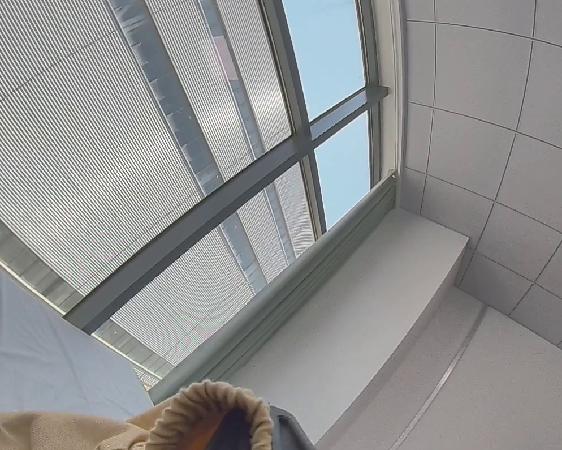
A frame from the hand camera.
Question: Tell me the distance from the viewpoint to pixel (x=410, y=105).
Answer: 85.0 inches

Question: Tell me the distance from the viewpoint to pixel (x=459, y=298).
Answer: 109.4 inches

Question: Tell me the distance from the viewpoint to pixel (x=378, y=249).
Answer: 101.5 inches

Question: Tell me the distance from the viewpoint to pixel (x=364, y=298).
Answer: 88.4 inches

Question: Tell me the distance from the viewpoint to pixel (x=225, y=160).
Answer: 61.7 inches

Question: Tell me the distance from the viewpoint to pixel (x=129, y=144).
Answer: 44.7 inches

